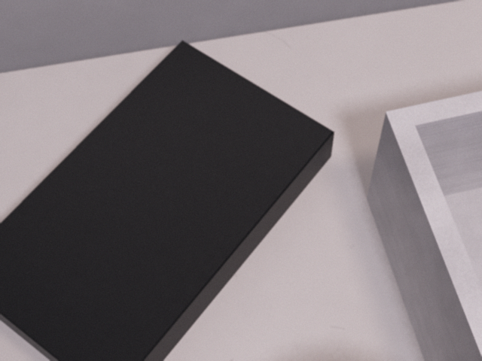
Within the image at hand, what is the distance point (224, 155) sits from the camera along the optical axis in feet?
1.28

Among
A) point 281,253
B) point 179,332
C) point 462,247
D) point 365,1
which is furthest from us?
point 365,1

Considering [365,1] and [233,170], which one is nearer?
[233,170]

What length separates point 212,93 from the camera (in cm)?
40.8

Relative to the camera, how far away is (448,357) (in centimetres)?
32.8

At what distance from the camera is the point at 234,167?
0.39m

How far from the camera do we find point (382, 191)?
0.37 metres

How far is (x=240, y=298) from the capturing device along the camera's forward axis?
381 millimetres

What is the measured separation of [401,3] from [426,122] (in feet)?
0.90

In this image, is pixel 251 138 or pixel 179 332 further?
pixel 251 138

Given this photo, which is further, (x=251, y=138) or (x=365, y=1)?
(x=365, y=1)

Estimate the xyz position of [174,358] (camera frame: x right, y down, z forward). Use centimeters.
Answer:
(-2.9, 7.8, 36.9)

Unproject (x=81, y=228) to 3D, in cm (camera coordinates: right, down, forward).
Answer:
(-7.1, 2.1, 37.4)

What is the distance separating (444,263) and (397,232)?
0.06 m

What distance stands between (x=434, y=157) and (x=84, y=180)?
15.8 centimetres

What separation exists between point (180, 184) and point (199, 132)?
0.096 ft

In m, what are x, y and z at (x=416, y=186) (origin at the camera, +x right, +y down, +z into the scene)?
(0.068, 0.002, 0.322)

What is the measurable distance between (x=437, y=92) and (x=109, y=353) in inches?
8.47

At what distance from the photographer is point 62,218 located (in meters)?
0.38

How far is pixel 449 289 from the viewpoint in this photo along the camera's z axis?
30.8 centimetres

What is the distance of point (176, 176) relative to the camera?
0.39 m

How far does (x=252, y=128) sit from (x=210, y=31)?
198 mm

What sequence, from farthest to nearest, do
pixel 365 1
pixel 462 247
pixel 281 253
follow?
pixel 365 1
pixel 281 253
pixel 462 247
